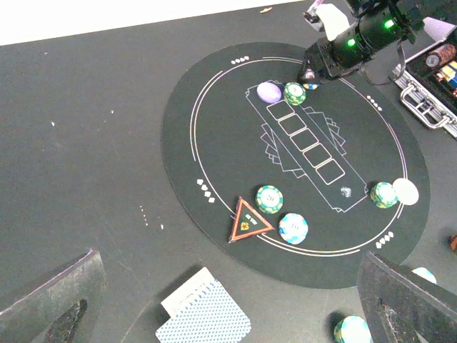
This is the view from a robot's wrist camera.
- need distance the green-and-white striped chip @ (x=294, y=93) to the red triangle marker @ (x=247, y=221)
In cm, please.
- 26.1 cm
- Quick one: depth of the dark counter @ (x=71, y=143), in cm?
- 40.6 cm
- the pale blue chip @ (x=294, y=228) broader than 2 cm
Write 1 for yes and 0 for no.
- 1
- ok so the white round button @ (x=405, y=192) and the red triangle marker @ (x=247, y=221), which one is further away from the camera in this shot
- the white round button
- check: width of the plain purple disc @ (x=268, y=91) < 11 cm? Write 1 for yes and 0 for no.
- 1
